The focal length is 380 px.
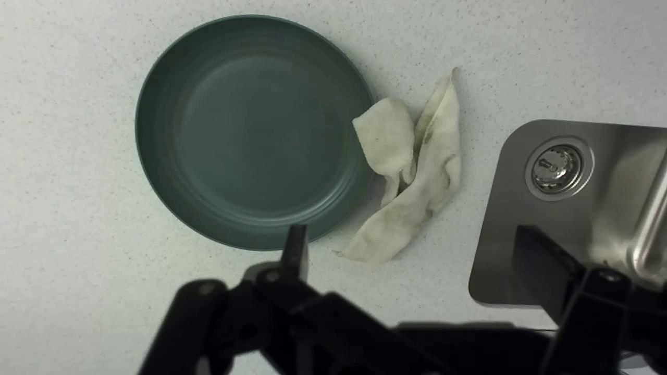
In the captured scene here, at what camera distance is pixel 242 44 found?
383mm

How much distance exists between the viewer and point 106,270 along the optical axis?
483 millimetres

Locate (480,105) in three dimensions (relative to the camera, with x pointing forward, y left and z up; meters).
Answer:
(0.430, -0.163, 0.093)

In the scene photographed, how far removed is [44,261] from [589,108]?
2.221ft

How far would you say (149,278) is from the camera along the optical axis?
492mm

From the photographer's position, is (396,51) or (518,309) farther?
(518,309)

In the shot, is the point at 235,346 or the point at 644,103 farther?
the point at 644,103

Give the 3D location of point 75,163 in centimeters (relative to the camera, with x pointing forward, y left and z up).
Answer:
(43.1, 29.2, 2.8)

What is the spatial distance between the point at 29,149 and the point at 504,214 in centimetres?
56.1

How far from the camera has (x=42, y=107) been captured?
1.335 ft

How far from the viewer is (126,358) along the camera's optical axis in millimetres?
538

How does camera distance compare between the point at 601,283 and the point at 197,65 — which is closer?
the point at 601,283

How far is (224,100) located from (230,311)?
0.338 metres

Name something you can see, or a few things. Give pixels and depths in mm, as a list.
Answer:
- steel sink (495, 229): 494 mm

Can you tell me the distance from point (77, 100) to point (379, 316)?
1.482 ft

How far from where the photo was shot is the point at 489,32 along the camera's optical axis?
0.403 metres

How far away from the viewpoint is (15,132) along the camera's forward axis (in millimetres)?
414

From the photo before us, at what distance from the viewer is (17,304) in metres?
0.494
